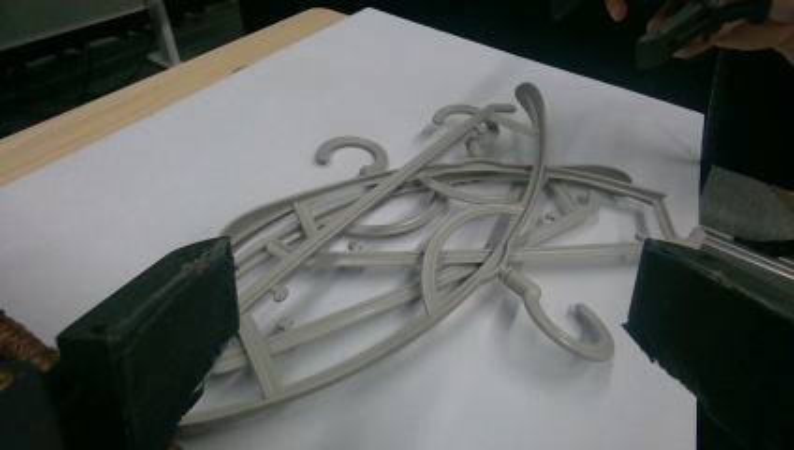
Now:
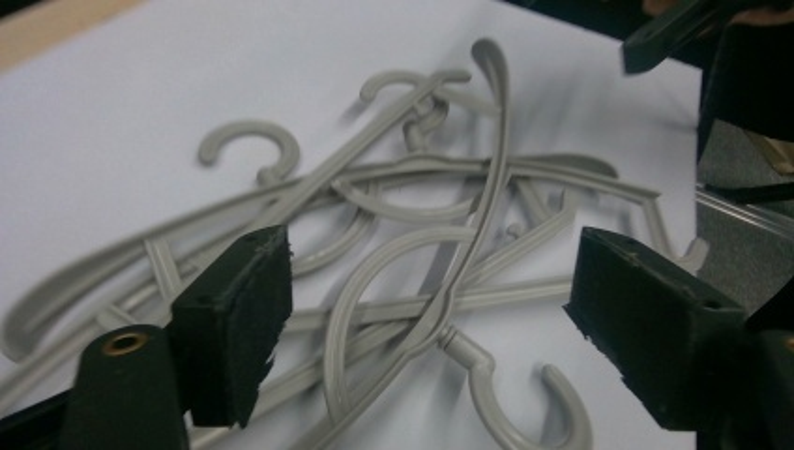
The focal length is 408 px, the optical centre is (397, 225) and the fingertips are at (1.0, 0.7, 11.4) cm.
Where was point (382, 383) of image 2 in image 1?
[461, 296]
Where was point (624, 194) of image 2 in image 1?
[637, 195]
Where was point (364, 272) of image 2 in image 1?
[446, 227]
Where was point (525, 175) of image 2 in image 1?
[558, 178]
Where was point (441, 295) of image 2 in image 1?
[500, 246]
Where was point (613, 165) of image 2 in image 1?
[628, 174]
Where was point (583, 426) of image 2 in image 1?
[607, 339]
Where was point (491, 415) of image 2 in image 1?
[542, 319]
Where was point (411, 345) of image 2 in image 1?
[481, 274]
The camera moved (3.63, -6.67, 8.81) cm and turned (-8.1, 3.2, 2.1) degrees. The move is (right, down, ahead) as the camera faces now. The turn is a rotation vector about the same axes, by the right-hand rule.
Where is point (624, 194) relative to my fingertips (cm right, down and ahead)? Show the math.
Same point in image 1: (637, 195)
Lens distortion: small
Without the rotation = (637, 195) rotated by (8.1, -3.2, -2.1) degrees = (610, 129)
Disparity in y = 129 - 194 = -65 px
Pixels from centre = 129 - 225 = -96 px
Depth = (focal length × move down - pixels from centre × move ahead) / disparity = (408 × (-6.67) - (-96) × 8.81) / (-65) = (-2721.36 - (-845.76)) / (-65) = -1875.6 / (-65) = 28.9 cm
Right of the camera ≈ 16.3 cm
Down from the camera ≈ -2.2 cm
From the fingertips = (right, down, depth) - fingertips = (16.3, -2.2, 28.9) - (1.0, 0.7, 11.4) = (15.3, -2.9, 17.5) cm
Would the fingertips close on that exact spot? no
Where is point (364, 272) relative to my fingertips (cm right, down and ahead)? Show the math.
Same point in image 1: (446, 227)
Lens distortion: small
Without the rotation = (446, 227) rotated by (8.1, -3.2, -2.1) degrees = (422, 168)
Disparity in y = 168 - 272 = -104 px
Pixels from centre = 168 - 225 = -57 px
Depth = (focal length × move down - pixels from centre × move ahead) / disparity = (408 × (-6.67) - (-57) × 8.81) / (-104) = (-2721.36 - (-502.17)) / (-104) = -2219.19 / (-104) = 21.3 cm
Right of the camera = (x - centre x) × depth / focal length = (364 - 397) × 21.3 / 408 = -1.7 cm
Down from the camera = (y - centre y) × depth / focal length = (272 - 225) × 21.3 / 408 = 2.5 cm
From the fingertips = (right, down, depth) - fingertips = (-1.7, 2.5, 21.3) - (1.0, 0.7, 11.4) = (-2.7, 1.8, 9.9) cm
Would the fingertips close on that exact spot? no
